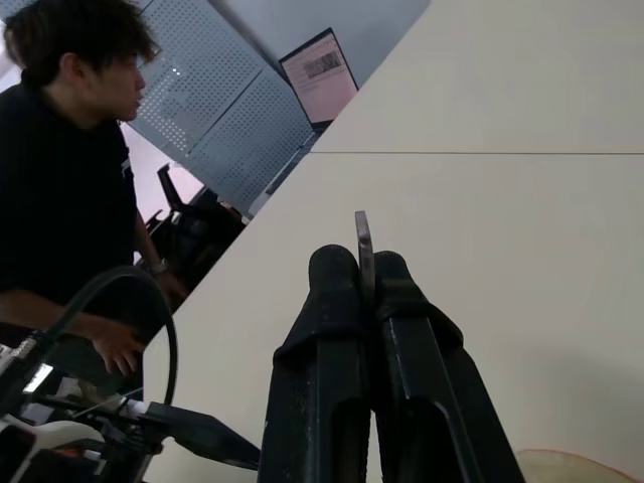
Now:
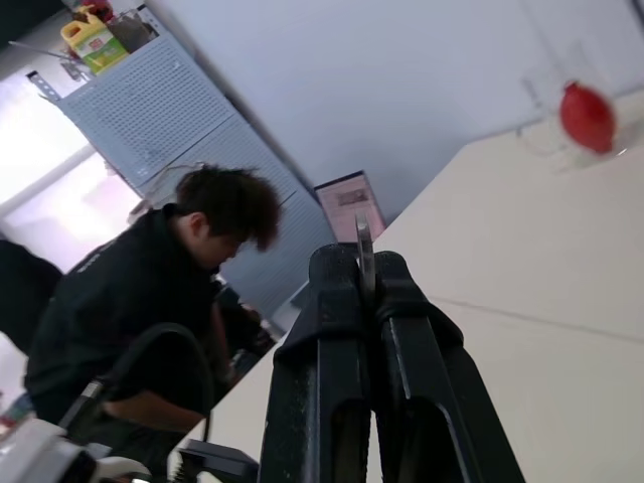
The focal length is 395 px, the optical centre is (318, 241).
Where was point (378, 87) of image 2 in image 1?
out of view
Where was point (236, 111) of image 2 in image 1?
out of view
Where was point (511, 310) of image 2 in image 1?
[513, 147]
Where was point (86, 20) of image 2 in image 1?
out of view
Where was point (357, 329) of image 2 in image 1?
on the gripper
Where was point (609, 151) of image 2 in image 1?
out of view
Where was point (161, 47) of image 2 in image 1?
out of view
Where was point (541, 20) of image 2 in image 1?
out of view
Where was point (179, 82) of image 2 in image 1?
out of view
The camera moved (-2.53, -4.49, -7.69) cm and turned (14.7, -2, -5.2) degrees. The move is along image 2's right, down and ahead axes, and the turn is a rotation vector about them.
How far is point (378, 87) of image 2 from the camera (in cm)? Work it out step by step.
In image 1: out of view, so can't triangulate
Estimated depth ≈ 89.5 cm
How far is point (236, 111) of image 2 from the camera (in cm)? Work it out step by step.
In image 1: out of view, so can't triangulate
Estimated depth ≈ 148.5 cm
